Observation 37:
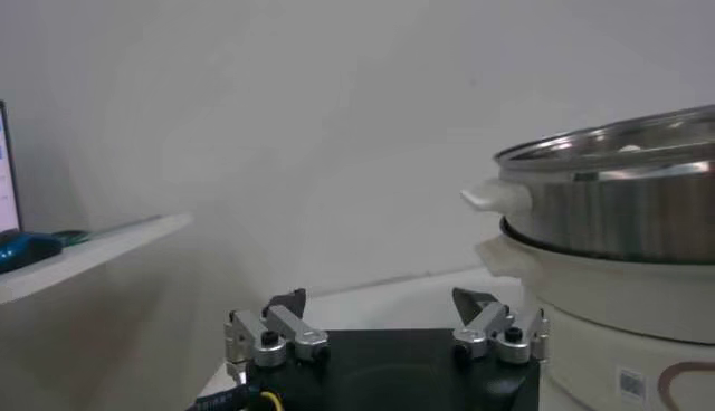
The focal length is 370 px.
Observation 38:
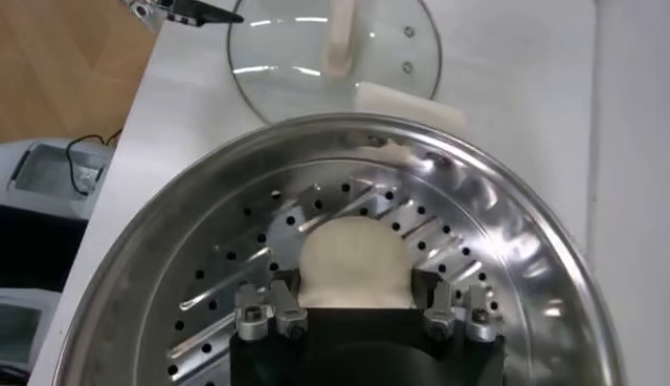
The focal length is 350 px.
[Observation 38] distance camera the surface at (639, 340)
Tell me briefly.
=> About 16.6in.
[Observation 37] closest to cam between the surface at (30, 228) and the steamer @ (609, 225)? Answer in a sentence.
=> Pretty sure it's the steamer @ (609, 225).
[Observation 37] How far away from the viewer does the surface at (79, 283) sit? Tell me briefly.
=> Maybe 29.0in.
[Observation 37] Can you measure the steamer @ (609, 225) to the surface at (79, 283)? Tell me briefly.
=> Somewhere around 35.0in.
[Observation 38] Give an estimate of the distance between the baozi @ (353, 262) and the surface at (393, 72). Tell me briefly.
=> Estimated: 12.9in.
